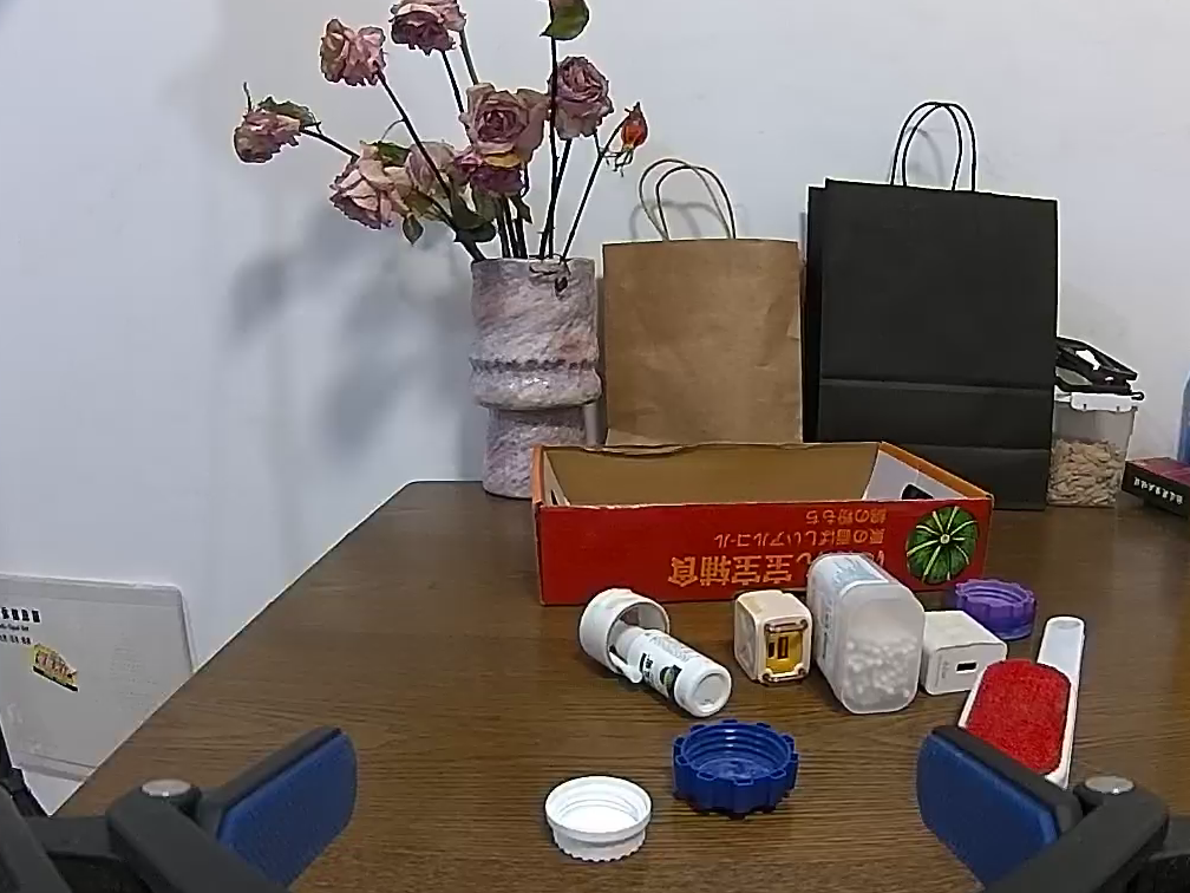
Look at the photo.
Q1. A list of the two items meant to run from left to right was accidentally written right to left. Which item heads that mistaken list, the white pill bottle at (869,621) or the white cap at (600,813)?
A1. the white pill bottle

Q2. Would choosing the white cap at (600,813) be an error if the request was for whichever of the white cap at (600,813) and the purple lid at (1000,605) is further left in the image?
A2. no

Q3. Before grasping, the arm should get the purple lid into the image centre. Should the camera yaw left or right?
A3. right

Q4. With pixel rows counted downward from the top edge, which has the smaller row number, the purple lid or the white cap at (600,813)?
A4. the purple lid

